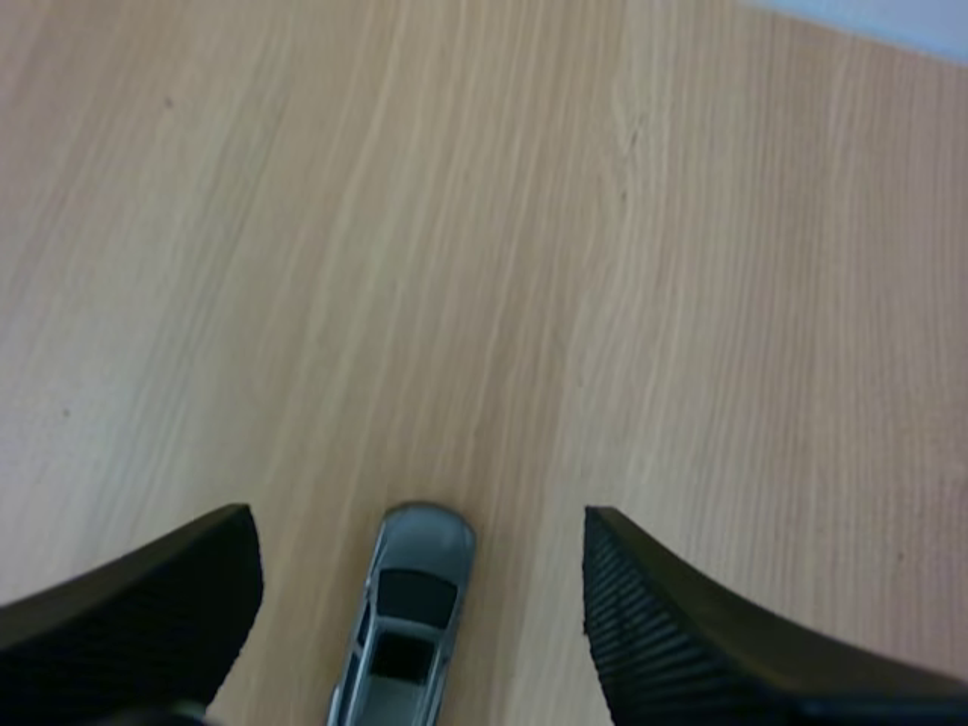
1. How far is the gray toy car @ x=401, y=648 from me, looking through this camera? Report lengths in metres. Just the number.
0.138
